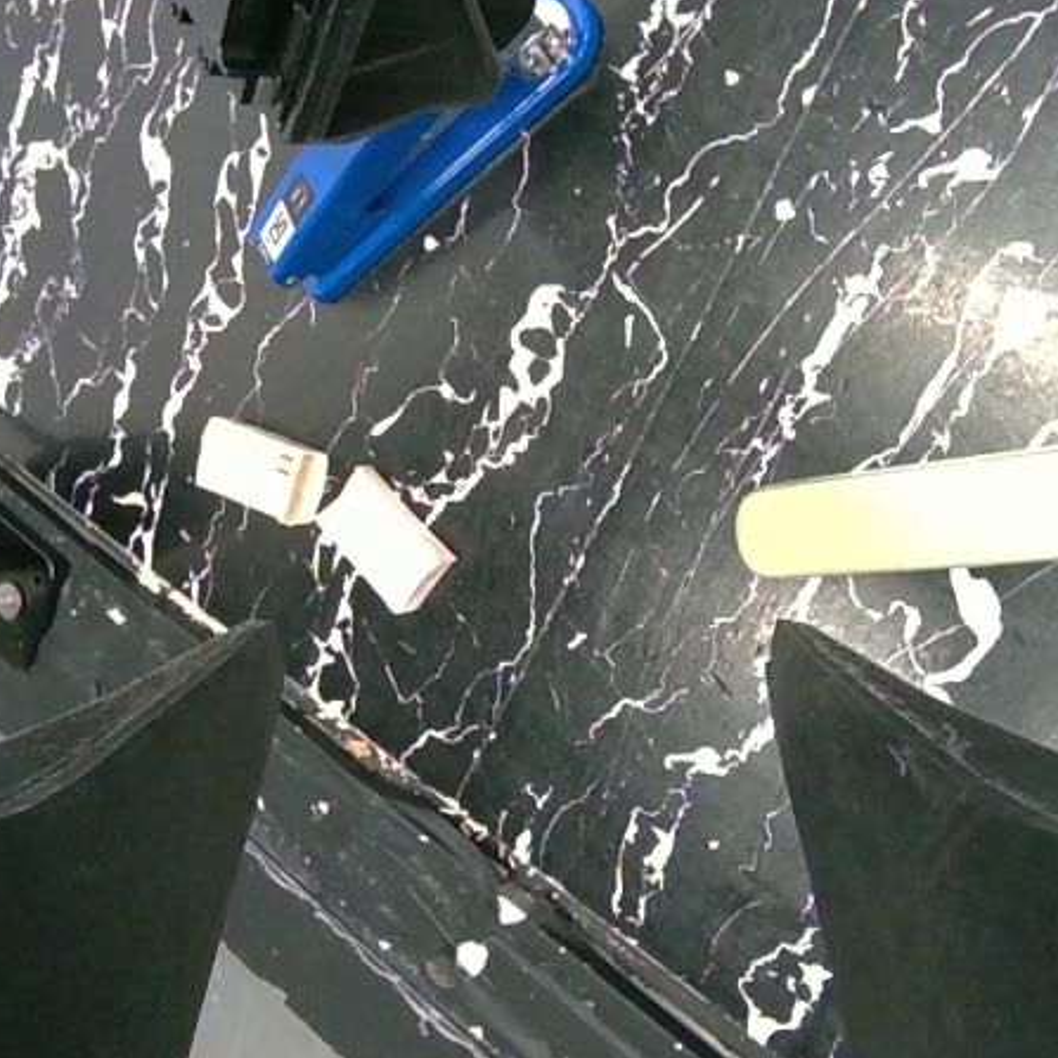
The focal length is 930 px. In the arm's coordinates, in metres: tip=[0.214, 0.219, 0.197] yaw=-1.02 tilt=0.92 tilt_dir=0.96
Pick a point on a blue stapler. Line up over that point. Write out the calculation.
Blue stapler: pixel (349, 202)
Spot straight below the gripper: (747, 567)
Error right in the picture ~ -0.148 m
Error up in the picture ~ 0.127 m
Picture right, in the arm's axes = (cos(yaw), sin(yaw)) = (cos(-1.02), sin(-1.02)) = (0.523, -0.852)
Picture up, in the arm's axes = (-sin(yaw), cos(yaw)) = (0.852, 0.523)
Move = error right * picture right + error up * picture up = -0.148 * (0.523, -0.852) + 0.127 * (0.852, 0.523) = (0.031, 0.193) m
Target = tip + move = (0.214, 0.219) + (0.031, 0.193) = (0.245, 0.412) m
Distance to move = sqrt(0.031**2 + 0.193**2) = 0.195 m
Already lined up (within 0.02 m)? 0.195 >= 0.02, so no
